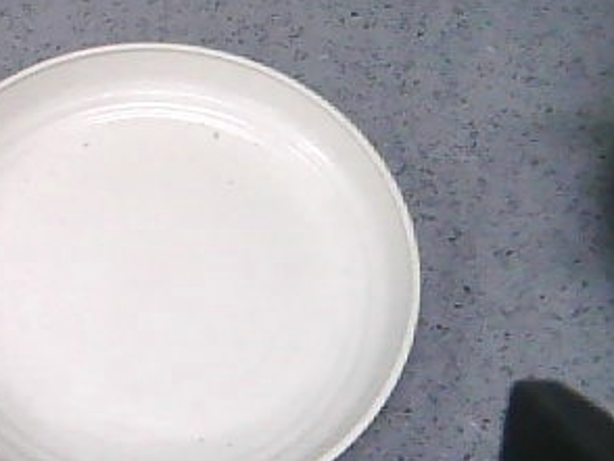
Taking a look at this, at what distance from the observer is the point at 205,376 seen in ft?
1.240

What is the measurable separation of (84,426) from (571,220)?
21.8 cm

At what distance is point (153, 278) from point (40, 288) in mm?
43

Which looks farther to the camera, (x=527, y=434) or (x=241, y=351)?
(x=241, y=351)

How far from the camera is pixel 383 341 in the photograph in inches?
15.01

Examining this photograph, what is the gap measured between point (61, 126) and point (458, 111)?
0.572ft

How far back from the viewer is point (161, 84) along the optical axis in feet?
1.409

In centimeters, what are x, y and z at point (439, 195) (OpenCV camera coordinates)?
(5.5, -1.5, 44.4)

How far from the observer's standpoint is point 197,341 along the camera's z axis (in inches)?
15.13

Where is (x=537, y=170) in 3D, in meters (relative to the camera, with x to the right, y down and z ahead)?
(0.097, -0.026, 0.458)

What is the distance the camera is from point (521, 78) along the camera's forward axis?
1.584 feet

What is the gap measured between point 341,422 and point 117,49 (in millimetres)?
178

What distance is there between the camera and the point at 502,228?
17.33 inches

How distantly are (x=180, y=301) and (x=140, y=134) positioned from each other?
0.077m

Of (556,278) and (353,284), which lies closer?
(353,284)

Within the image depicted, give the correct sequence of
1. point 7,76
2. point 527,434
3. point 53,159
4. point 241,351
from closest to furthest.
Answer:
point 527,434 → point 241,351 → point 53,159 → point 7,76

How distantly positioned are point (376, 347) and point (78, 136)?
0.147 meters

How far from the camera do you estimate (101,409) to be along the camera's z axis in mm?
365

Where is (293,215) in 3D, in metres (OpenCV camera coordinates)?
(-0.005, -0.006, 0.416)

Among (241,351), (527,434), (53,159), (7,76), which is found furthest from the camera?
(7,76)

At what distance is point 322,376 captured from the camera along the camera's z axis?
0.381 meters

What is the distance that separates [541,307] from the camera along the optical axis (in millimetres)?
424

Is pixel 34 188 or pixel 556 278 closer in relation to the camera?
pixel 34 188
